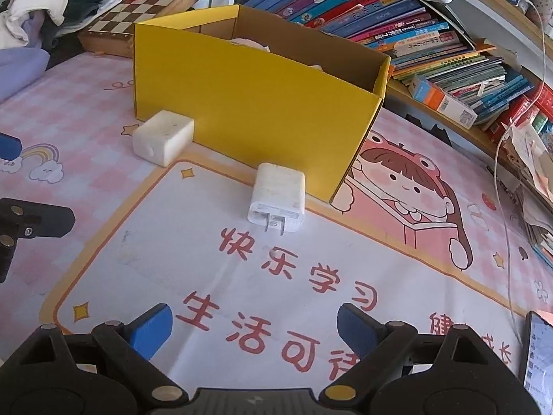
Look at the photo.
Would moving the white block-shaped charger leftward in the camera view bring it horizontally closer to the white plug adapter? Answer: no
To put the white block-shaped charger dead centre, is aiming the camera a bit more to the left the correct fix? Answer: yes
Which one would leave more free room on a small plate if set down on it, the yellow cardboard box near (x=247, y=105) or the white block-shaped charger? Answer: the white block-shaped charger
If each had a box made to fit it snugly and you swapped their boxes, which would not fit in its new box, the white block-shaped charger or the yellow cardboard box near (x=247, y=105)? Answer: the yellow cardboard box
